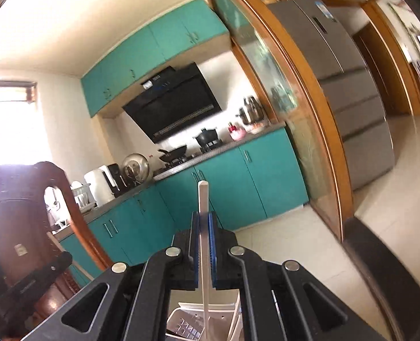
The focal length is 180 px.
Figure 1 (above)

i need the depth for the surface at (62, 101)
around 1.25 m
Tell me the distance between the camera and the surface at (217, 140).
around 1.71 m
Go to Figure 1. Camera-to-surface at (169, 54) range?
around 1.42 m
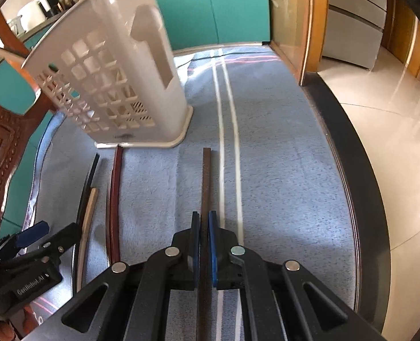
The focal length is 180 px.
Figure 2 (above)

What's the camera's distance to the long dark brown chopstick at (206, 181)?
around 0.15 m
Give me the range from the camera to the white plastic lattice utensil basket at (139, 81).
around 0.11 m
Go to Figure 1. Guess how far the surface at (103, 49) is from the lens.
around 1.42 m
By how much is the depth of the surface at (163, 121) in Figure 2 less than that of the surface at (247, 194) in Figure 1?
1.37 m
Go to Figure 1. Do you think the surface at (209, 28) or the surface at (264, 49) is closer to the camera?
the surface at (264, 49)
